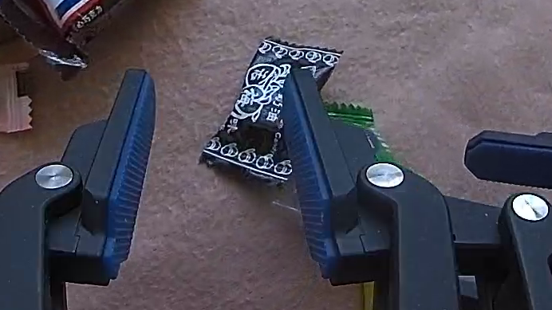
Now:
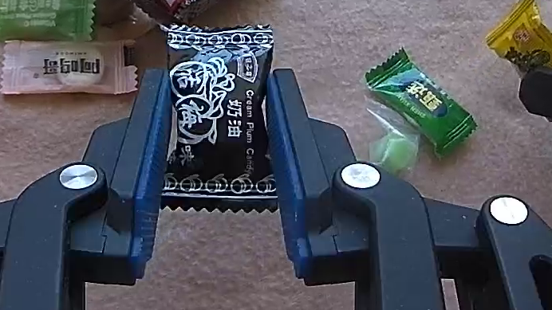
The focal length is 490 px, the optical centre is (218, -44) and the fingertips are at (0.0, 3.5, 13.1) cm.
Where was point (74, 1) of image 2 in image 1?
out of view
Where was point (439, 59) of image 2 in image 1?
[399, 63]
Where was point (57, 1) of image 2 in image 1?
out of view
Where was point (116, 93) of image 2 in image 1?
[8, 131]
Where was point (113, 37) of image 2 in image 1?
[3, 60]
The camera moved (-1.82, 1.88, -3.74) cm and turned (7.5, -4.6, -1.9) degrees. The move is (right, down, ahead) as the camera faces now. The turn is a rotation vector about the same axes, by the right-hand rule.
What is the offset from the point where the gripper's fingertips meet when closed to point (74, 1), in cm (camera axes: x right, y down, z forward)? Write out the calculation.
Same point in image 1: out of view, so can't triangulate
Estimated depth ≈ 17.1 cm
Right of the camera ≈ -5.2 cm
Down from the camera ≈ 1.6 cm
From the fingertips = (right, down, depth) − fingertips = (-5.2, 1.6, 17.1) − (0.0, 3.5, 13.1) = (-5.2, -1.9, 4.0) cm
If I closed now, would that point be between the fingertips? no
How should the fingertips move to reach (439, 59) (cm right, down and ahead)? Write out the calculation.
Same point in image 1: (399, 63)
Lens distortion: significant, but it mostly cancels in the depth
Without the rotation = (399, 63) rotated by (-7.5, 4.6, 1.9) degrees = (449, 145)
Shift in y = 145 − 59 = 86 px
Pixels from centre = 145 − (-44) = 189 px
Depth = (focal length × move down − pixels from centre × move ahead) ÷ shift = (490 × 1.88 − 189 × (-3.74)) ÷ 86 = (921.2 − (-706.86)) ÷ 86 = 1628.06 ÷ 86 = 18.9 cm
Right of the camera ≈ 9.4 cm
Down from the camera ≈ 4.4 cm
From the fingertips = (right, down, depth) − fingertips = (9.4, 4.4, 18.9) − (0.0, 3.5, 13.1) = (9.4, 0.9, 5.8) cm
If I closed now, would that point be between the fingertips? no
